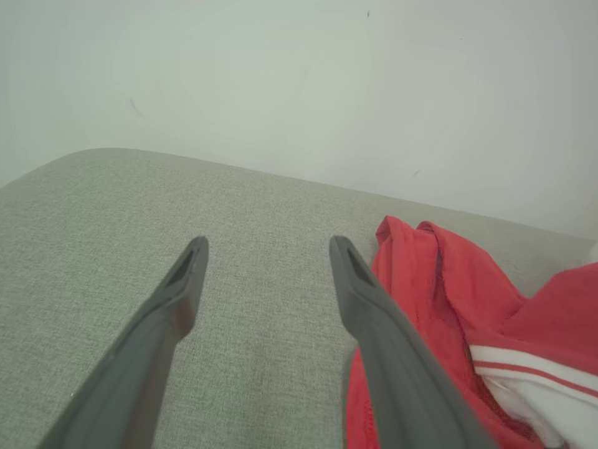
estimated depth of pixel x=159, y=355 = 6.8 centimetres
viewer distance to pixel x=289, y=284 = 24.8 centimetres
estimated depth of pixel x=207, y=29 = 48.5 centimetres
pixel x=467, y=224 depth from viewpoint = 43.6 centimetres
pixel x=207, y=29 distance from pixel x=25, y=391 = 53.9 centimetres
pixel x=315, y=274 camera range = 26.4 centimetres
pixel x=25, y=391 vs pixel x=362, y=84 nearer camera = pixel x=25, y=391
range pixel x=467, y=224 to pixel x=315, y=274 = 27.7 centimetres
